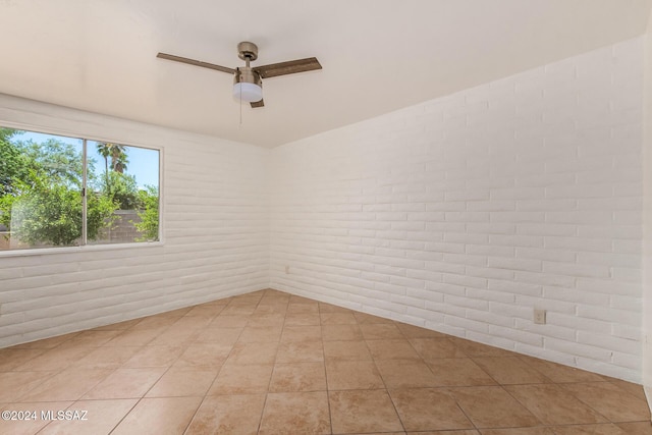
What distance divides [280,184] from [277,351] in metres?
2.64

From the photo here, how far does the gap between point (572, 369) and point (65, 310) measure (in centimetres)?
460

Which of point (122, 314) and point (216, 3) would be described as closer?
point (216, 3)

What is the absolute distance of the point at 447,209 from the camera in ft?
8.71

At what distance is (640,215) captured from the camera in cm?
183

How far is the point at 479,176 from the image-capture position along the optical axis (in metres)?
2.47

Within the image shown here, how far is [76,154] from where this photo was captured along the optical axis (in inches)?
114

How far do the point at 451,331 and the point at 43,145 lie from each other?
14.8 ft

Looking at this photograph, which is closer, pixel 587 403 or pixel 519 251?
pixel 587 403

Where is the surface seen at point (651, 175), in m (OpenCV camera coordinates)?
(2.02, -0.26, 1.65)

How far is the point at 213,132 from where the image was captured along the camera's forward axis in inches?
146

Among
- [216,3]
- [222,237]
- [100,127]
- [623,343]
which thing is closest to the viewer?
[216,3]

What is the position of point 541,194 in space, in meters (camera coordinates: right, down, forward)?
(1.76, -0.19, 2.17)

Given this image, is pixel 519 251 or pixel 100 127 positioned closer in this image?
pixel 519 251

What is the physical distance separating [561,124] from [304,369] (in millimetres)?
2791

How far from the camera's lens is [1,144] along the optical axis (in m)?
2.49

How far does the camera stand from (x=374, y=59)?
78.7 inches

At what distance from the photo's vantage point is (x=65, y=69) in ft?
6.84

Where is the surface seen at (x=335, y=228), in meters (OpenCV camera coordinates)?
(0.13, 0.15, 3.61)

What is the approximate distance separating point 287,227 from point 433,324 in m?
2.46

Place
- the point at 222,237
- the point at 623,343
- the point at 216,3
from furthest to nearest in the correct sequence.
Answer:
1. the point at 222,237
2. the point at 623,343
3. the point at 216,3

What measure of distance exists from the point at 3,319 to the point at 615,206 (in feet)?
16.9

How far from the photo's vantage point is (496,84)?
237 centimetres
